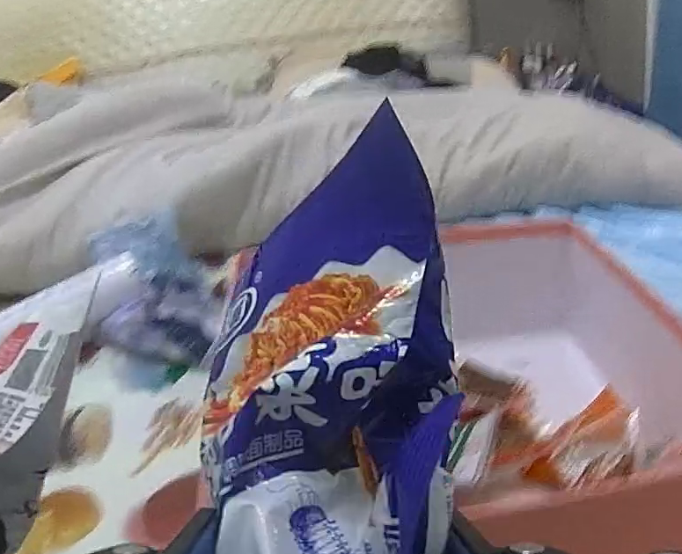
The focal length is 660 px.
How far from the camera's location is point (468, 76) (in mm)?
1679

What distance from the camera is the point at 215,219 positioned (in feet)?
2.757

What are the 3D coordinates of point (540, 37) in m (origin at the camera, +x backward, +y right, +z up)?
(-2.093, 0.684, 0.843)

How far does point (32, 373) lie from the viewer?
0.190m

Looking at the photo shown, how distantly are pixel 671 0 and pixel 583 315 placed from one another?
4.951ft

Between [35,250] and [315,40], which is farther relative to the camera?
[315,40]

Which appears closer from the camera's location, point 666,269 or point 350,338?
point 350,338

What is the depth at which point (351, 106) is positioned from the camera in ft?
3.374

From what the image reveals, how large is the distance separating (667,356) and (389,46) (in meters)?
1.512

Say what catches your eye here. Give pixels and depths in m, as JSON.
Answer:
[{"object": "salmon-pink box", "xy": [647, 489], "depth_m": 0.270}, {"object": "shrimp pack", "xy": [4, 403], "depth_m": 0.183}, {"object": "grey duvet", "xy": [135, 199], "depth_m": 0.810}]

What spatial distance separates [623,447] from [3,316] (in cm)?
60.0

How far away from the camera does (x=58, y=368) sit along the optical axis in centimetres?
18.5

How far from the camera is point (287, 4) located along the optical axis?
192.5 cm

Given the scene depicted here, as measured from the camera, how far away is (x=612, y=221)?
843mm

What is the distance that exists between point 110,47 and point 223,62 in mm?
358

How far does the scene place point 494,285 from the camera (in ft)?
1.958

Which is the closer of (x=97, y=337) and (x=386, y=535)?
(x=386, y=535)

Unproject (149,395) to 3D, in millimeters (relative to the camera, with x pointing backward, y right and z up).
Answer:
(-585, -179, -108)
